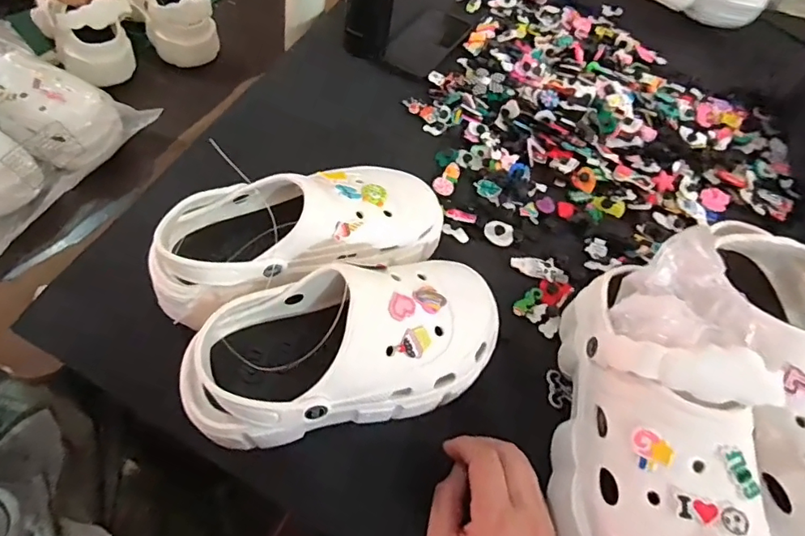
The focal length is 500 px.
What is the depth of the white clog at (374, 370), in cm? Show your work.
Endpoints: (179, 384), (499, 314)
Physical size ≈ 25.6 cm
Apparent size = √((499 − 179)² + (384 − 314)²) = 328 px
Depth = focal length × physical size / apparent size = 500 × 25.6 / 328 = 39.0 cm
